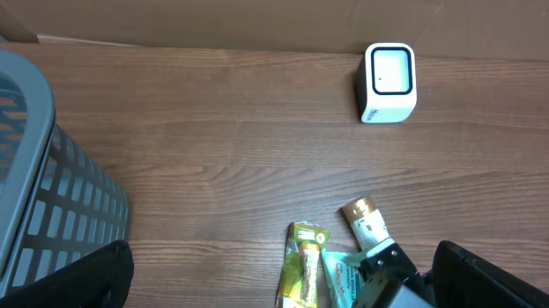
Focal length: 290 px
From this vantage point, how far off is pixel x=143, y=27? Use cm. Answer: 56.2 centimeters
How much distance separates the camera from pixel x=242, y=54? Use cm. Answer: 58.4 centimeters
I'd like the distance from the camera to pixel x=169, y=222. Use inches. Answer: 18.0 inches
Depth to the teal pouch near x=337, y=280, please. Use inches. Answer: 16.1 inches
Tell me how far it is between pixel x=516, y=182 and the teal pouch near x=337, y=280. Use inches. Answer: 15.2 inches
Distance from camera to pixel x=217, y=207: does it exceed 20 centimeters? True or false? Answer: true
